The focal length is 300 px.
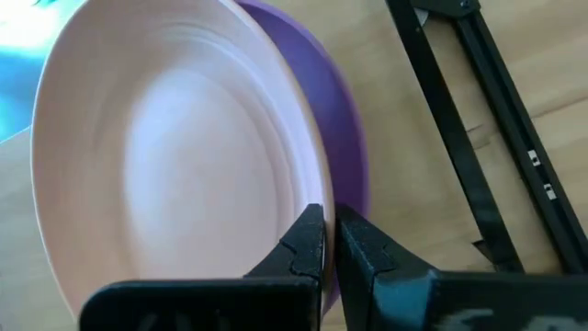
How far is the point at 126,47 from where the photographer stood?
158 mm

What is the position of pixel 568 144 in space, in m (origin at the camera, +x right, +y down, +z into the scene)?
(0.254, -0.020, 0.279)

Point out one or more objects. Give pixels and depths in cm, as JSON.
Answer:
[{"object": "pink plate", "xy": [175, 156], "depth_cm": 16.8}]

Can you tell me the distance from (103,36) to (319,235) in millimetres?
158

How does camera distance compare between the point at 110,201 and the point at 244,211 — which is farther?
the point at 110,201

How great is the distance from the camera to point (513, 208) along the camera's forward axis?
292 millimetres

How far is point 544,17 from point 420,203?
0.257 m

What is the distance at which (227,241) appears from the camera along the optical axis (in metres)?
0.154

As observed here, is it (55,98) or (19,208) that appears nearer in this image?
(55,98)

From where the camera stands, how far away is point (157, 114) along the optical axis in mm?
171

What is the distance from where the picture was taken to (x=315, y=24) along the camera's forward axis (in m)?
0.195

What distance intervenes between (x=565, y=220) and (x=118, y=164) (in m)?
0.371

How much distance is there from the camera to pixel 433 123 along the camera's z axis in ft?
0.572

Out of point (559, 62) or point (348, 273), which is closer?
point (348, 273)

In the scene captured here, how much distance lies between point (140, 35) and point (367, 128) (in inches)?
5.39

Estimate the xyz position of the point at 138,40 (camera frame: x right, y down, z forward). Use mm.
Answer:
(-86, -66, 156)

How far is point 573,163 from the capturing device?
276mm

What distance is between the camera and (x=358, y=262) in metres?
0.071
